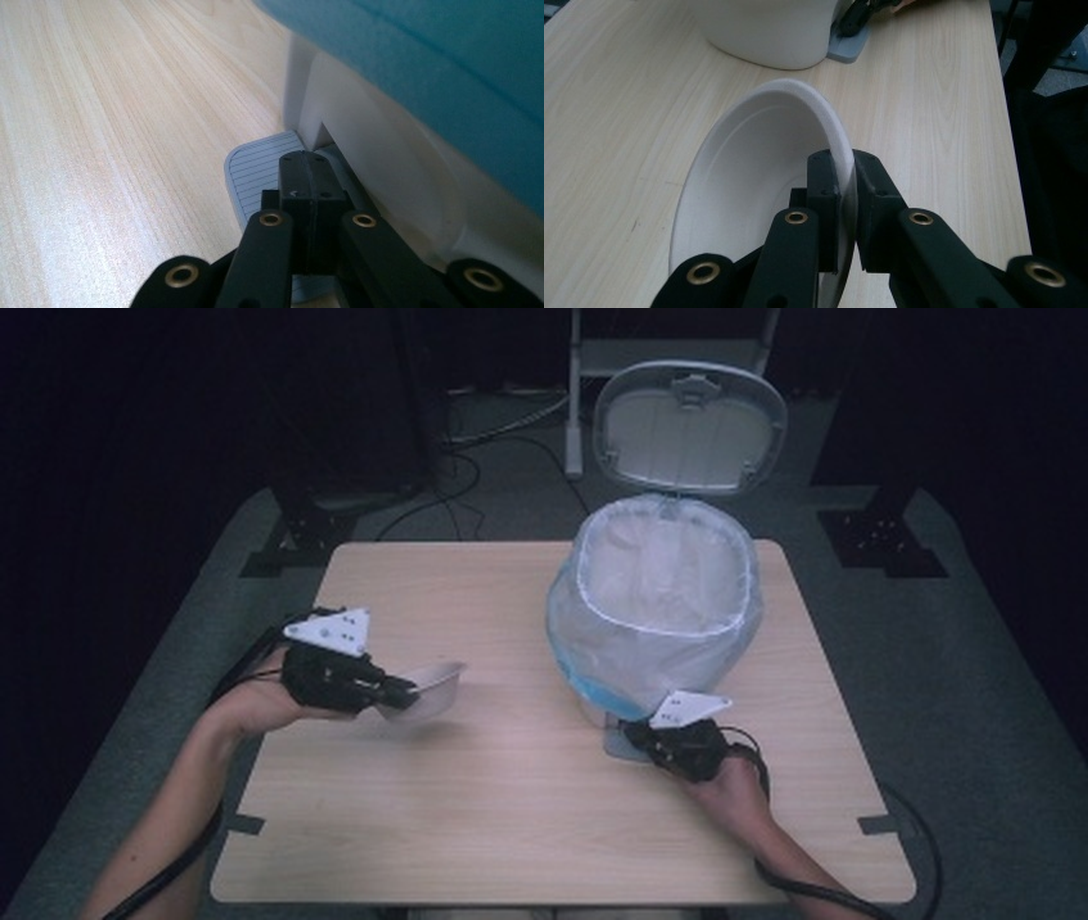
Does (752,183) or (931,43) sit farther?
(931,43)

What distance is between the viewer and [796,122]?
0.172 meters

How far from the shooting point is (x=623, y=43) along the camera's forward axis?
0.357m

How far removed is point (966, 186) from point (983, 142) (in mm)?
59

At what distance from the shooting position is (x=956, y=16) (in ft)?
1.278

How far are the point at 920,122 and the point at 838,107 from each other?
91 millimetres

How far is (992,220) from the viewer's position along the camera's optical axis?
25.0cm

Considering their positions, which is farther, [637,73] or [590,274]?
[637,73]

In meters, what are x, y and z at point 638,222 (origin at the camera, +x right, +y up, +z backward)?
(-0.158, -0.061, -0.246)

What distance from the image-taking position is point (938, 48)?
35.8 cm

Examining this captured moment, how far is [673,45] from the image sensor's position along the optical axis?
35.6 cm

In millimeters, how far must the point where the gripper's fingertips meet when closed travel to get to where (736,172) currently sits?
103

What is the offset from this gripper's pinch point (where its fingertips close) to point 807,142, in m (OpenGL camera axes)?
(-0.015, 0.015, -0.059)

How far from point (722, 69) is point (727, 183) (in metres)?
0.195

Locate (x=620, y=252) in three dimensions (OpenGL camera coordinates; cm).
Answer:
(-16.6, -8.3, -23.4)

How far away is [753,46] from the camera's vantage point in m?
0.314

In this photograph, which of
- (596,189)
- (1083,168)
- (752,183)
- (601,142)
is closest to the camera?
(752,183)

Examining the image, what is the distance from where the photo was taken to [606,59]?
1.124ft

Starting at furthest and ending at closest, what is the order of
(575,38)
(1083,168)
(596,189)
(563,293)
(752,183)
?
(575,38), (1083,168), (596,189), (563,293), (752,183)

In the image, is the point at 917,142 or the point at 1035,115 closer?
the point at 917,142

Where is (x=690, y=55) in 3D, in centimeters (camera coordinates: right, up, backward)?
(-15.7, 12.3, -34.7)

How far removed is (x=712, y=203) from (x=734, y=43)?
210mm

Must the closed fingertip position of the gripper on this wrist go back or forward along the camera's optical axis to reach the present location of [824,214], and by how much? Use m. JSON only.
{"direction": "back", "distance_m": 0.036}

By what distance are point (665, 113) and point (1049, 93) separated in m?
1.491

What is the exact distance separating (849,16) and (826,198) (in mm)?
308

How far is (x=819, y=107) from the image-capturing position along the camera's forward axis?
125mm

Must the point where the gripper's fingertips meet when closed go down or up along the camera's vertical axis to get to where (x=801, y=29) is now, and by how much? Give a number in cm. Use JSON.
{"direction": "up", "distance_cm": 13.5}
